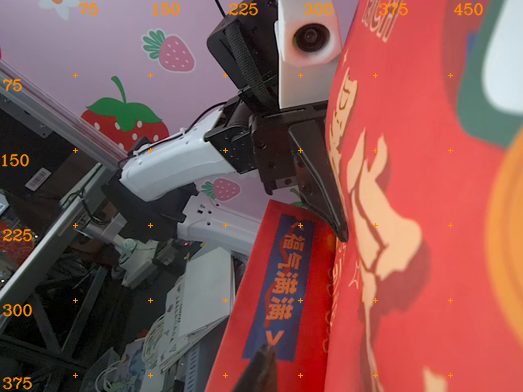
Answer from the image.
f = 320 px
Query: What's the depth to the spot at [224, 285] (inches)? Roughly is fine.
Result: approx. 35 in
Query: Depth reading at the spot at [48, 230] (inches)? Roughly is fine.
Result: approx. 35 in
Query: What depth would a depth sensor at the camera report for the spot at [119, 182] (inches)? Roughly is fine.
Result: approx. 19 in
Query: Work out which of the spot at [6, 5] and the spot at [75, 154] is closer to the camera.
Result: the spot at [6, 5]
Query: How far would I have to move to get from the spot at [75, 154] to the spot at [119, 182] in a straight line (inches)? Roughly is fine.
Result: approx. 19 in
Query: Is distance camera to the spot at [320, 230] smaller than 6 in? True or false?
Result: false
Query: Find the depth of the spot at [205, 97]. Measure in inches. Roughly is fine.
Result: approx. 29 in
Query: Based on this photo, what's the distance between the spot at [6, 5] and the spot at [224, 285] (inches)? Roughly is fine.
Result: approx. 26 in
